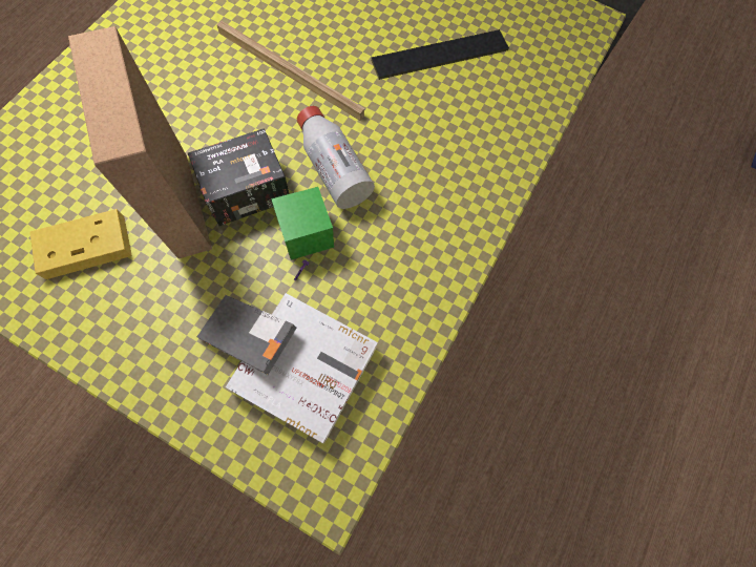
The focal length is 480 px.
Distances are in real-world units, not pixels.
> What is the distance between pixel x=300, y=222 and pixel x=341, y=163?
0.081 meters.
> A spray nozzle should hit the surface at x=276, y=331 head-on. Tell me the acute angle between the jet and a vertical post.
26°.
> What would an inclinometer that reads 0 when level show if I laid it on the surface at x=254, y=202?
90°.
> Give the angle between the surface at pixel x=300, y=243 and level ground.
90°.
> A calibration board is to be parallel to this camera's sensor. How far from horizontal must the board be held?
20°.
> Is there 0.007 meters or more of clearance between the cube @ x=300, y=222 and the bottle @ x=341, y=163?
Yep.
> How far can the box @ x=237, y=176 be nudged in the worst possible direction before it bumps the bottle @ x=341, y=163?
0.035 meters.
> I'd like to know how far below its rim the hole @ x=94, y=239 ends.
0.004 meters.
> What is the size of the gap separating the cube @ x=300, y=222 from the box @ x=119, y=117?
0.076 meters.
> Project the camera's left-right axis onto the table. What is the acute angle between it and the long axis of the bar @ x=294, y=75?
35°.
